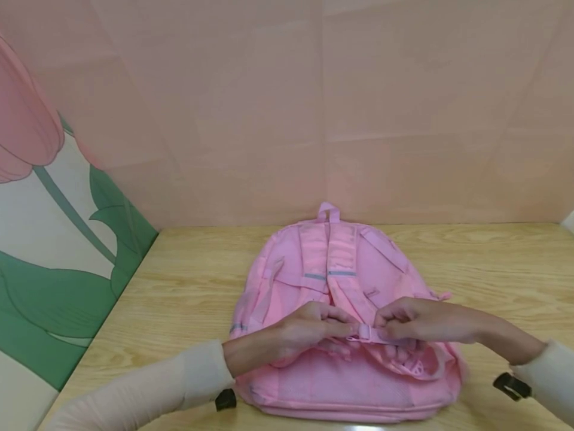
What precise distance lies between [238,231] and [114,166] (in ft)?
1.163

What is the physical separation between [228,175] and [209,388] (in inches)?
17.60

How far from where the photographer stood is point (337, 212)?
0.708m

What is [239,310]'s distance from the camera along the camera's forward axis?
54.0cm

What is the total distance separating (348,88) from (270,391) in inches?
21.35

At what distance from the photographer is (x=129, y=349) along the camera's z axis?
52.9 cm

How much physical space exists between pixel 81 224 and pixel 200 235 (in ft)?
0.984

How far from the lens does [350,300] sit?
0.508m

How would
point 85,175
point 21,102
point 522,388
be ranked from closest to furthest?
point 522,388 → point 21,102 → point 85,175

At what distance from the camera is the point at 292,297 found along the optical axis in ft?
1.790

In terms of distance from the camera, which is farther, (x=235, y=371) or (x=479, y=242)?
(x=479, y=242)

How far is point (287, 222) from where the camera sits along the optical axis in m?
0.786

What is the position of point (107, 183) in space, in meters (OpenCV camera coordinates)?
(-0.419, -0.084, 0.628)

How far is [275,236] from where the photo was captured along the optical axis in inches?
27.08

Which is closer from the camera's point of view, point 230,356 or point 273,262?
point 230,356

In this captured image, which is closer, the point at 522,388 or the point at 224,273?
the point at 522,388

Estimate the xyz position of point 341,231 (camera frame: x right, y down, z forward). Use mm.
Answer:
(124, 43, 675)

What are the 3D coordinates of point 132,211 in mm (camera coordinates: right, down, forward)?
(-406, -11, 710)

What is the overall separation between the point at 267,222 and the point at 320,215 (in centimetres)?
16.2

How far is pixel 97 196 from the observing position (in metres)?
0.592

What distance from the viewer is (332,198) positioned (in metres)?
0.677

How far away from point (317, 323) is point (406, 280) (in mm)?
263

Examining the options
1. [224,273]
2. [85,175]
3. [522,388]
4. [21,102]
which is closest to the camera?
[522,388]
